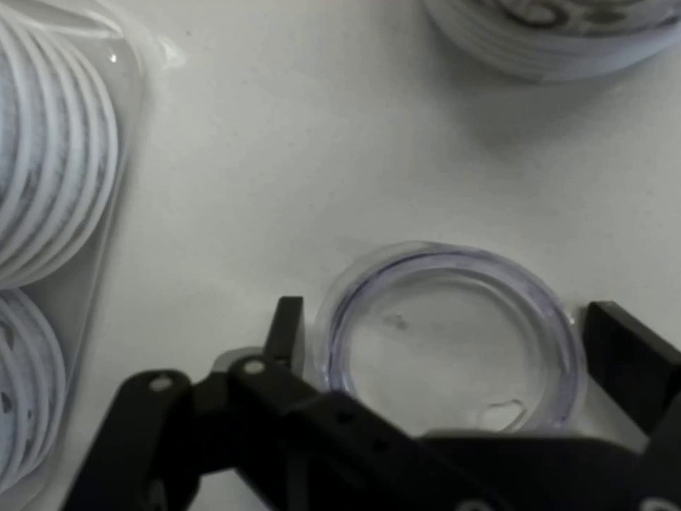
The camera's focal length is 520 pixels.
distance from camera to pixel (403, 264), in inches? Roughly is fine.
around 6 in
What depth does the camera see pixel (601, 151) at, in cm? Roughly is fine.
around 15 cm
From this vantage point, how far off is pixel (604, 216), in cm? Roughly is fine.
around 15 cm
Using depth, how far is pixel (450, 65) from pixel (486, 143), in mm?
around 25 mm
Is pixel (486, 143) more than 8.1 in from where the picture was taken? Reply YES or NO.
NO
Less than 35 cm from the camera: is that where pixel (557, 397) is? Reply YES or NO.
YES
